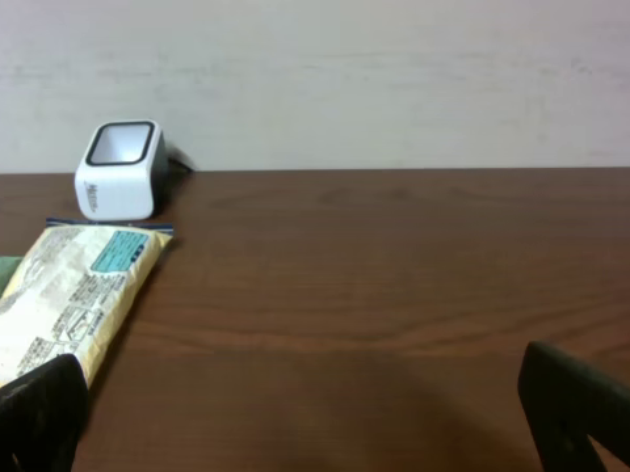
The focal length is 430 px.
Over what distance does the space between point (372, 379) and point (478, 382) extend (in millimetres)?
72

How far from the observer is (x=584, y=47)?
1.711ft

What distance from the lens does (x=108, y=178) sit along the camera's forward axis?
46.3 cm

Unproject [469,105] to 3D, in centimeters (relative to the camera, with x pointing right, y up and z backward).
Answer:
(19.9, 17.0, -56.0)

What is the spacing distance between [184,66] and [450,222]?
381mm

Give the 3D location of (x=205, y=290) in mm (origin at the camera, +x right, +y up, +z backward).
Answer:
(-100, -49, -383)

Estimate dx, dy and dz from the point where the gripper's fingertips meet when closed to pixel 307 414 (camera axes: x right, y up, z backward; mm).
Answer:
(0, -80, -178)

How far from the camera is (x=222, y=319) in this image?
0.350 meters

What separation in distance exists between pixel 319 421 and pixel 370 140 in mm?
409

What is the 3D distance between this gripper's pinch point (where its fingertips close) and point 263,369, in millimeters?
222

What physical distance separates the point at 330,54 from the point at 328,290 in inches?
12.25

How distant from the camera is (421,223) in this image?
0.479 metres

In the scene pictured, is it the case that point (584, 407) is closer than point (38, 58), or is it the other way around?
point (584, 407)

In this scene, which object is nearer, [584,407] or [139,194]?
[584,407]

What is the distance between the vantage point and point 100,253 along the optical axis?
0.371 meters

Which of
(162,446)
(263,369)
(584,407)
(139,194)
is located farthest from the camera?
(139,194)

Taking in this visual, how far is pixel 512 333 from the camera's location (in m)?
0.333

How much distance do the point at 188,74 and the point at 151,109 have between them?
7.4 cm

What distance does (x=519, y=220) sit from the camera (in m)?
0.478

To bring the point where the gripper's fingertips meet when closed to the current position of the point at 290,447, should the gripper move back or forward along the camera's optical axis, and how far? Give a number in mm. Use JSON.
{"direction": "forward", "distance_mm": 160}

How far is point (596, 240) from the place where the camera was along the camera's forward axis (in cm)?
44.2

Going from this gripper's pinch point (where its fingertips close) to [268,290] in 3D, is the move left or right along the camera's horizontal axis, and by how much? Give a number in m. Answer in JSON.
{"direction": "left", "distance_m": 0.037}

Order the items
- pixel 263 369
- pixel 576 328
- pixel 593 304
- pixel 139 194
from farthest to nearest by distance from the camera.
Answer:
pixel 139 194, pixel 593 304, pixel 576 328, pixel 263 369

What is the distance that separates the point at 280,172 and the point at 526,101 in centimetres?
33.5

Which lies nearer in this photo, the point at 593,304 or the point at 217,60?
the point at 593,304

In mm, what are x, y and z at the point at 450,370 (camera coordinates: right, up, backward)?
(95, -94, -304)

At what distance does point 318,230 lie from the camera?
46.8 cm
